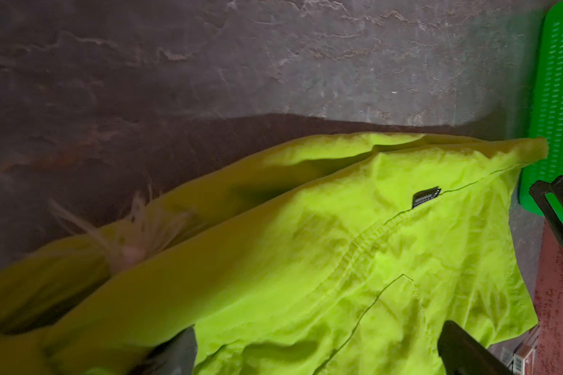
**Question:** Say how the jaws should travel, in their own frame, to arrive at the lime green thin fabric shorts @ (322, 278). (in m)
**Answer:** 0.004 m right, 0.026 m down, 0.056 m forward

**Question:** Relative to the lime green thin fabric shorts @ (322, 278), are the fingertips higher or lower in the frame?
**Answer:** lower

